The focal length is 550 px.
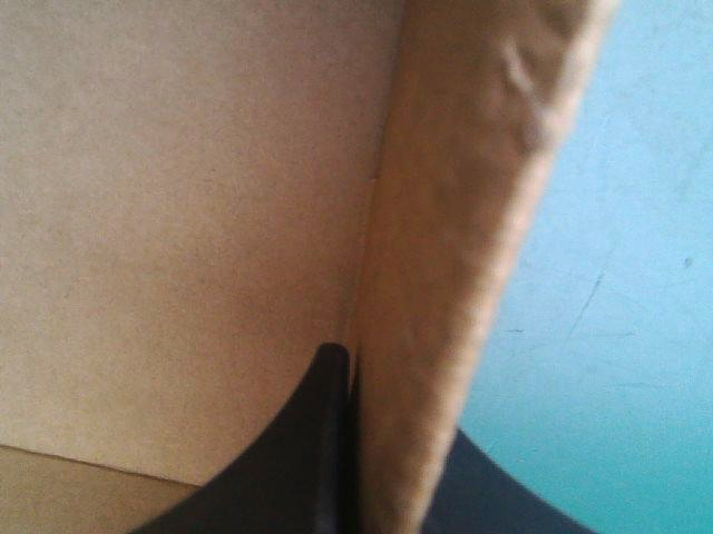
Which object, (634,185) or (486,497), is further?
(634,185)

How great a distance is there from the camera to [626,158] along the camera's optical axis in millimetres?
218

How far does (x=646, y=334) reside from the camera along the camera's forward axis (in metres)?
0.226

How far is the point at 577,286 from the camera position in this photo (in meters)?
0.223

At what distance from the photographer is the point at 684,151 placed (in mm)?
219

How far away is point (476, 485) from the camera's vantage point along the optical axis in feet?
0.230

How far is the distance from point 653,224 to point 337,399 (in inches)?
7.05

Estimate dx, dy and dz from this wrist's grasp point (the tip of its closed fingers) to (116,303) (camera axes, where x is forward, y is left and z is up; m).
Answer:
(0.080, 0.088, 0.009)

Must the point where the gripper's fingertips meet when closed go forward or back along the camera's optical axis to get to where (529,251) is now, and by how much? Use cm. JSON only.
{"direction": "forward", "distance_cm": 9.8}

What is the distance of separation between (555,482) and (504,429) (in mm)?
32

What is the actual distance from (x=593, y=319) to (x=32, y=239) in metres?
0.215

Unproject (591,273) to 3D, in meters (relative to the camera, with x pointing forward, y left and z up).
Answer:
(0.222, -0.095, -0.013)

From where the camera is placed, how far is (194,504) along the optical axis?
64 millimetres

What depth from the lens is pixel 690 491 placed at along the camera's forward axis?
0.235m

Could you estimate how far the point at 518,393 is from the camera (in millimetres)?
227

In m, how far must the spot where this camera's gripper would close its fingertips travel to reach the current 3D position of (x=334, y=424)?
0.036

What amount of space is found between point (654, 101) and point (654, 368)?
0.108m

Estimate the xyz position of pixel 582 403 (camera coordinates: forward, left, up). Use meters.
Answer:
(0.228, -0.093, -0.067)

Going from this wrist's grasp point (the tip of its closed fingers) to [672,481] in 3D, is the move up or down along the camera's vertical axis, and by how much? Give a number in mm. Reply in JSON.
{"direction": "down", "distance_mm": 69}

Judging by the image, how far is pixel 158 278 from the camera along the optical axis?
7.93 inches

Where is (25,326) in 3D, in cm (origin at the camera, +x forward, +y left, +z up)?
(20.2, 12.0, -3.1)

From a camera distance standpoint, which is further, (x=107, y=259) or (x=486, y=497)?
(x=107, y=259)

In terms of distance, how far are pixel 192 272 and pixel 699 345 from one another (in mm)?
205

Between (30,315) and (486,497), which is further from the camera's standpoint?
(30,315)

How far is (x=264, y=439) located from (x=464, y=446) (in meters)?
0.029
